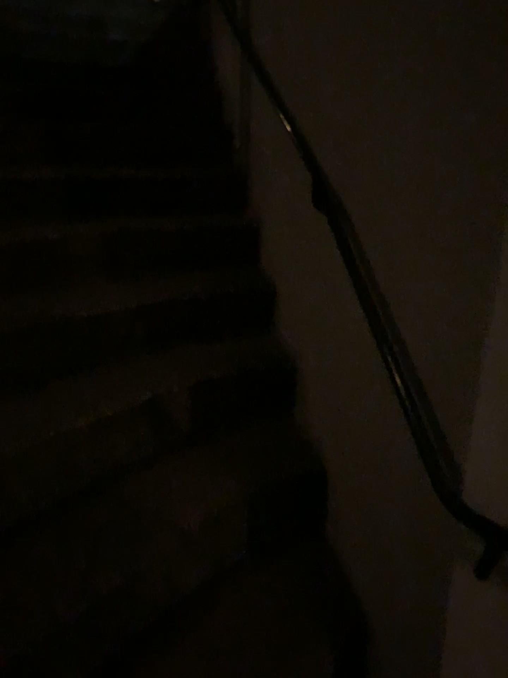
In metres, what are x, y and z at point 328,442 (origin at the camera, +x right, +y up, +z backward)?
(0.20, -0.29, -1.52)

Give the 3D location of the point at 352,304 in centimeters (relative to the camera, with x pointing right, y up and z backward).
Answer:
(24, 6, -138)

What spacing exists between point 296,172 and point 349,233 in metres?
0.59

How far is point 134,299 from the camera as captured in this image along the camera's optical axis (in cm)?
188

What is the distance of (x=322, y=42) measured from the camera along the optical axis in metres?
1.44

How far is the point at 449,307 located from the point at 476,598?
468 mm

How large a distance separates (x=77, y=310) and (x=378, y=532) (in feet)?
3.52

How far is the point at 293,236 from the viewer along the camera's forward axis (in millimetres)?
1810

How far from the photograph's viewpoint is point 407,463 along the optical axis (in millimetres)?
1078

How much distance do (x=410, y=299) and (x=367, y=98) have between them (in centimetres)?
45

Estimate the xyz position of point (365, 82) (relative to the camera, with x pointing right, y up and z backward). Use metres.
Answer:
(0.23, 0.52, -1.18)

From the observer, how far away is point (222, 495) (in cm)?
145

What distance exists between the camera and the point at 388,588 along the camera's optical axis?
118 cm

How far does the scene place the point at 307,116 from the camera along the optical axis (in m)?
1.60

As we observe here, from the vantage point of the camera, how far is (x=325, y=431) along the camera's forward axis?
1537mm

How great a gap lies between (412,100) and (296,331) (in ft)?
2.95

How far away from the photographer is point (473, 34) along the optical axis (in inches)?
31.9
